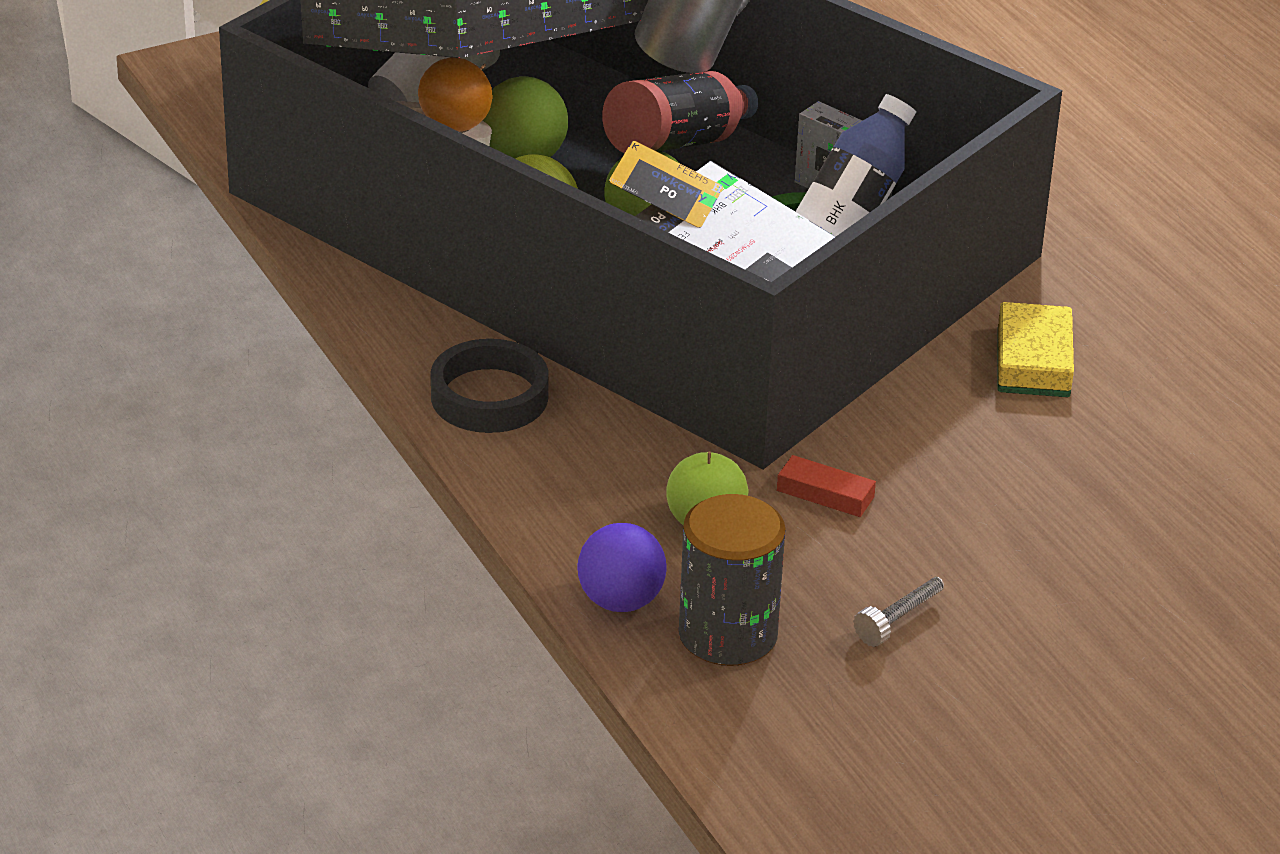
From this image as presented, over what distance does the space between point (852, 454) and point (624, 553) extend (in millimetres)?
281

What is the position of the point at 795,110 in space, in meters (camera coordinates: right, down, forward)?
(0.141, -0.287, 2.858)

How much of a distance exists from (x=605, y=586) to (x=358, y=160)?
522 mm

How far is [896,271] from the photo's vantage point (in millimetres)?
2557

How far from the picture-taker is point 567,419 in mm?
2562

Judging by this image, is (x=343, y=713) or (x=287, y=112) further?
(x=343, y=713)

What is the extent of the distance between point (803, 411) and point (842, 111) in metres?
0.400

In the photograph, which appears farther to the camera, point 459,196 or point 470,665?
point 470,665

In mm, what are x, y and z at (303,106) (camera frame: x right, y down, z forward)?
(-286, -272, 2681)

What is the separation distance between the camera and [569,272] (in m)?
2.557

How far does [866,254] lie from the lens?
2.504 metres

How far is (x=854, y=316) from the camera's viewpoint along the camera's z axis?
2.532 meters

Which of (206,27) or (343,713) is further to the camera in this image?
(206,27)

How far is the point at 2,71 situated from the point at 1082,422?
2204mm

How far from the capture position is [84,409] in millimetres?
3740

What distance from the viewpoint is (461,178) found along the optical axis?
259.0cm

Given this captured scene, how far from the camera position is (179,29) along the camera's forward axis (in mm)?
3990
